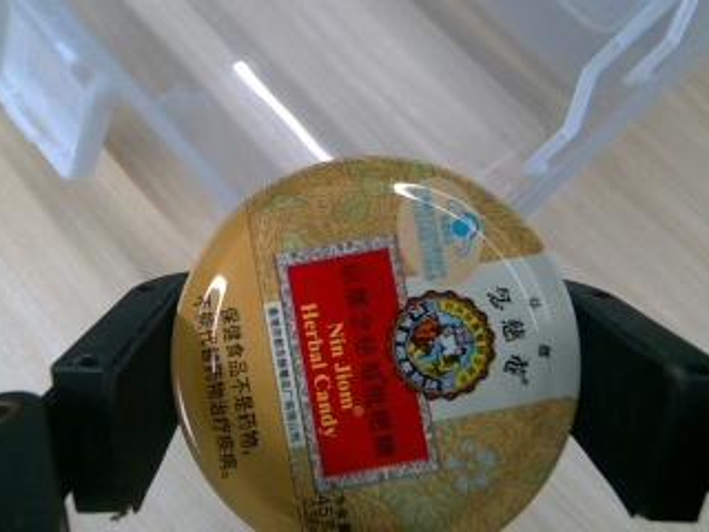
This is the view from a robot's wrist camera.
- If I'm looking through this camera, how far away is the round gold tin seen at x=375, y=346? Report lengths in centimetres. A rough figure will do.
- 7 cm or so.
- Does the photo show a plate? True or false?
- False.
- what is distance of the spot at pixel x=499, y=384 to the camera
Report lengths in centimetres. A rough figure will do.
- Roughly 7 cm.
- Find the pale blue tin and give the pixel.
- This image doesn't seem to have a pale blue tin in it.
